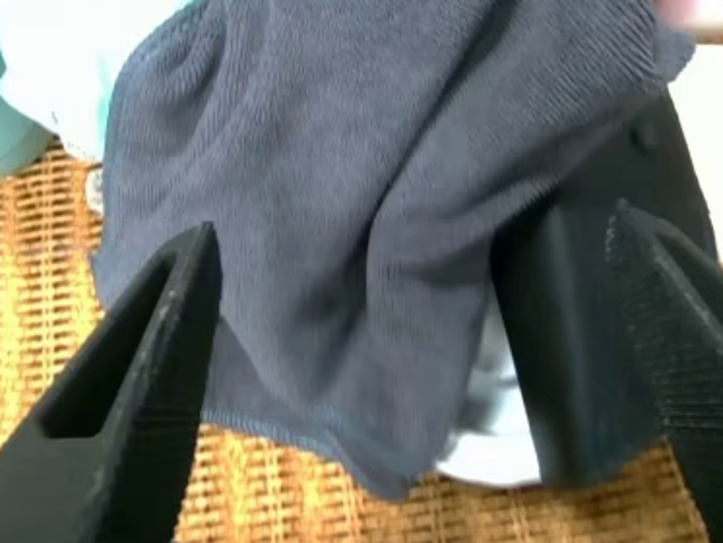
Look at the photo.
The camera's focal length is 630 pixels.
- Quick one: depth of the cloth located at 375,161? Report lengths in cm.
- 16.0 cm
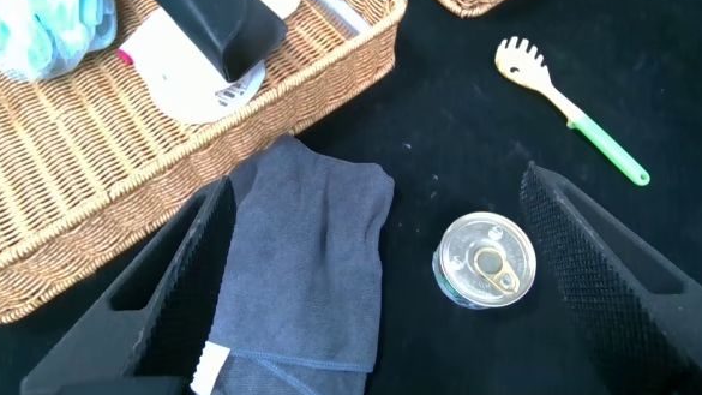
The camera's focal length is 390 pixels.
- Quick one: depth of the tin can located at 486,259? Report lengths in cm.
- 26.9 cm
